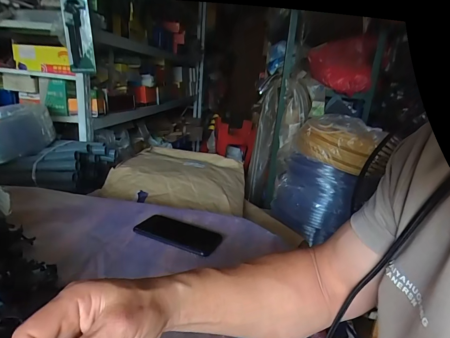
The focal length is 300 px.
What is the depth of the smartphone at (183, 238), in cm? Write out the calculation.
Edges: (140, 222), (217, 247)
Actual size parallel to the image plane ≈ 15.8 cm
Apparent size = sqrt((217 - 140)^2 + (247 - 222)^2) = 81 px
Depth = focal length * actual size / apparent size = 300 * 15.8 / 81 = 58.5 cm
